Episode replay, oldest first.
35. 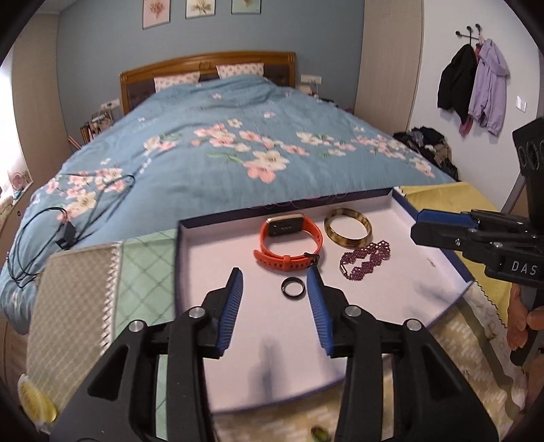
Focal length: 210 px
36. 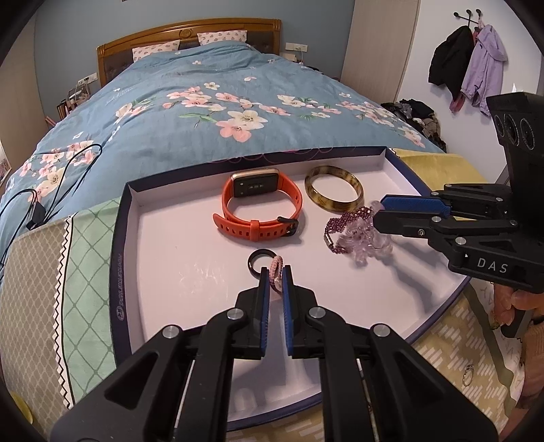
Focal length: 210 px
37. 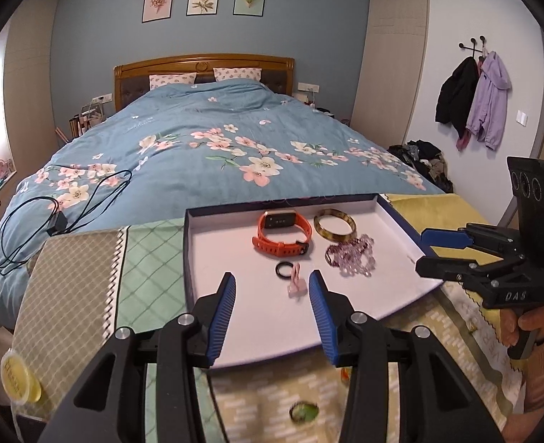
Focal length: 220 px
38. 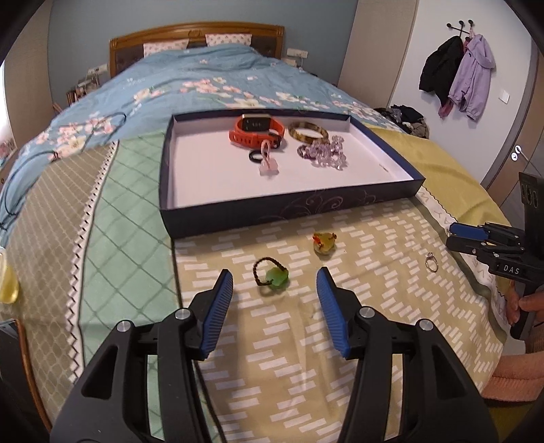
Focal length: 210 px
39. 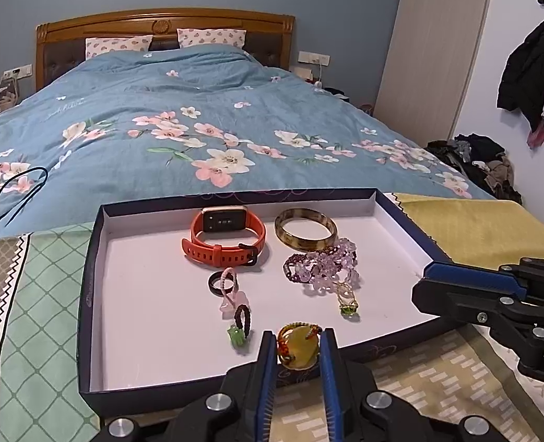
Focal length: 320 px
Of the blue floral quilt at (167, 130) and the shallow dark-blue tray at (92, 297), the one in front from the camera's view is the shallow dark-blue tray.
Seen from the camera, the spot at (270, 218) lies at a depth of 33.1 cm.
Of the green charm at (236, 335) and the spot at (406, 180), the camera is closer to the green charm at (236, 335).
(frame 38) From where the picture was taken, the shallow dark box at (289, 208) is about 16.8 cm away.
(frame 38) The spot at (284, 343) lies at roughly 11.2 cm from the camera.
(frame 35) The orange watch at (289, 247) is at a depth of 22.6 cm.
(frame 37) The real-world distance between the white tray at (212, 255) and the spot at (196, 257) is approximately 1.9 cm.
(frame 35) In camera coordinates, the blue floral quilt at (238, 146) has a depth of 54.2 cm.
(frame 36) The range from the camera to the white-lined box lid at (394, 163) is 23.0 cm.
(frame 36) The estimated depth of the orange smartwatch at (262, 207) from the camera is 18.4 cm.
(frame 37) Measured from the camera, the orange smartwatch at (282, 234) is 28.0 cm away.
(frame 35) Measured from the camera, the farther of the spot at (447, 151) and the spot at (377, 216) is the spot at (447, 151).
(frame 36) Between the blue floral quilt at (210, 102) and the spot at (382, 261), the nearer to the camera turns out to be the spot at (382, 261).
